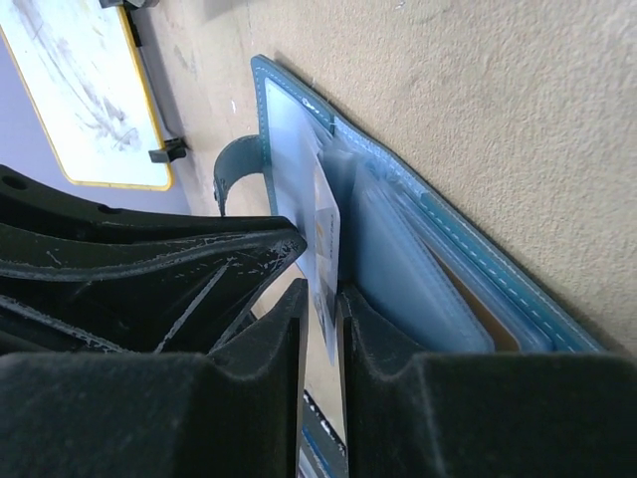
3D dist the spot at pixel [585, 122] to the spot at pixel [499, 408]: 53 millimeters
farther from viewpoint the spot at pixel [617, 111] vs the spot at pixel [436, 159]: the spot at pixel [436, 159]
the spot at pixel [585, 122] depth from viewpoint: 62 millimeters
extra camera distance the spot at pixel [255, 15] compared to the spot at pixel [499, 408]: 128 millimeters
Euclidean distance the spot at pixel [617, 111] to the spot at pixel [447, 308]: 52 millimeters
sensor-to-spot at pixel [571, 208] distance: 69 millimeters
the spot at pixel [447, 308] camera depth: 93 millimeters
